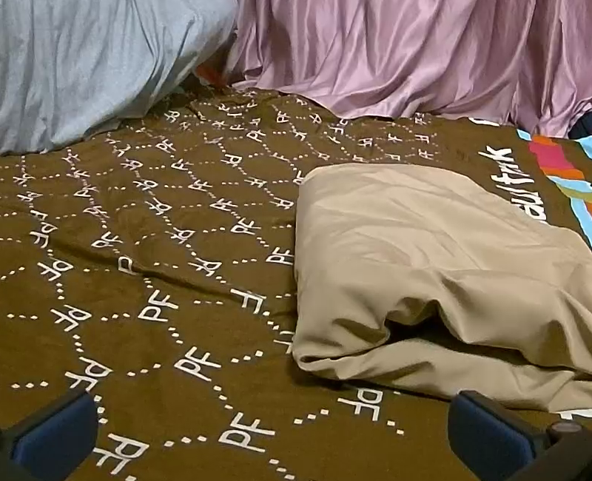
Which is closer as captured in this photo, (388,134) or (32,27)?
(32,27)

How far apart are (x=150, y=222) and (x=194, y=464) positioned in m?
0.34

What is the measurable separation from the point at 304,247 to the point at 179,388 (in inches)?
5.49

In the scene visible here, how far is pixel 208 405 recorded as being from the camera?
0.30 m

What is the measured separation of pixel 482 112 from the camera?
134.9 cm

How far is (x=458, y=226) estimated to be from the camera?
44.3cm

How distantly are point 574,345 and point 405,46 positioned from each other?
961mm

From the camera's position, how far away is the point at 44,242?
0.46 metres

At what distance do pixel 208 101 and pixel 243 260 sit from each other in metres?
0.68

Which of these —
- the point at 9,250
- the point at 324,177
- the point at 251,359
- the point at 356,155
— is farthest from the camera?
the point at 356,155

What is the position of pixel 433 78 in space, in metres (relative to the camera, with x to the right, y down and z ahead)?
(0.316, -0.371, 1.198)

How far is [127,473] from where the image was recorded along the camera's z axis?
0.761 feet

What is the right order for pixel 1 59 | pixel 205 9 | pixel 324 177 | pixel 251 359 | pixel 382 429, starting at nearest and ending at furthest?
1. pixel 382 429
2. pixel 251 359
3. pixel 324 177
4. pixel 1 59
5. pixel 205 9

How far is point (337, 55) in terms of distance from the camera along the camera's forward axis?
1.21 meters

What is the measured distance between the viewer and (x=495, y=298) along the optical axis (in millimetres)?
320

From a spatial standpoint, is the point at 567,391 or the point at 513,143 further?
the point at 513,143

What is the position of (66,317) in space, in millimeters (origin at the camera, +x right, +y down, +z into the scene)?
(-161, 54, 361)

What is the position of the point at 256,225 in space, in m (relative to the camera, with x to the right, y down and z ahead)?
(-0.041, -0.016, 0.569)

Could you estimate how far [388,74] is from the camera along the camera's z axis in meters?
1.14

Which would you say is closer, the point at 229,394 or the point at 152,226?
the point at 229,394

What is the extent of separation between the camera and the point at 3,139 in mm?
698

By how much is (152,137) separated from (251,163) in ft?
0.64

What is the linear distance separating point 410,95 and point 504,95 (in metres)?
0.36
